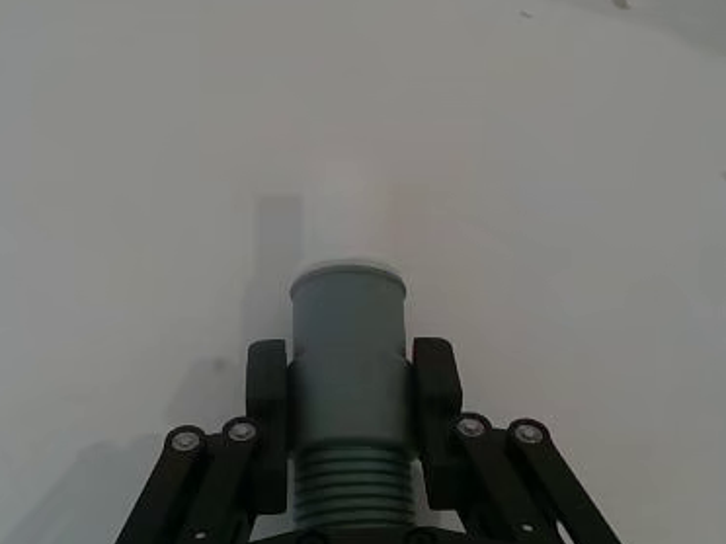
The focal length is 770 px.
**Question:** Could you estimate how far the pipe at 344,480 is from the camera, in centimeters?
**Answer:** 14.7 cm

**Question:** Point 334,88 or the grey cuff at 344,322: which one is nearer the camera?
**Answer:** The grey cuff at 344,322

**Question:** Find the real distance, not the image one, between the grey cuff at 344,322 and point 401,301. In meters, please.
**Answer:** 0.015 m

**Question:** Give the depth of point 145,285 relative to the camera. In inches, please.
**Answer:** 7.3 in

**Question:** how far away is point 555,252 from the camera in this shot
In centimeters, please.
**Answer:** 19.2 cm

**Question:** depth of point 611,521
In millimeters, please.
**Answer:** 164 mm

